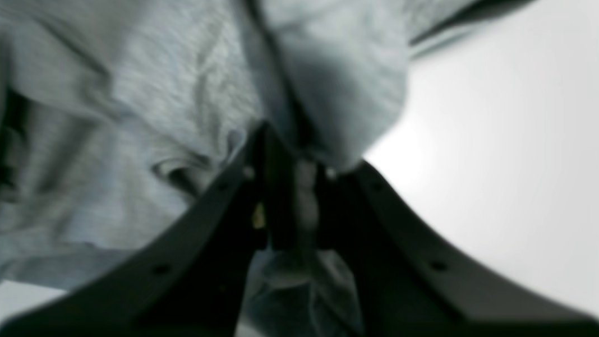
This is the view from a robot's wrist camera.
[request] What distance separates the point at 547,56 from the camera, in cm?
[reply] It's roughly 18.6 cm from the lens.
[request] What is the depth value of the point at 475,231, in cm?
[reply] The point at 475,231 sits about 19.5 cm away.
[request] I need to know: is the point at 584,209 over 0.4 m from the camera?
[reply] No.
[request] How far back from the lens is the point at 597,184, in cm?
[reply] Close to 18.8 cm.
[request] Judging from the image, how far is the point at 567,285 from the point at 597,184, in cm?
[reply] approx 6.6 cm
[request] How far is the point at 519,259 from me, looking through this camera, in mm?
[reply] It's 194 mm away.
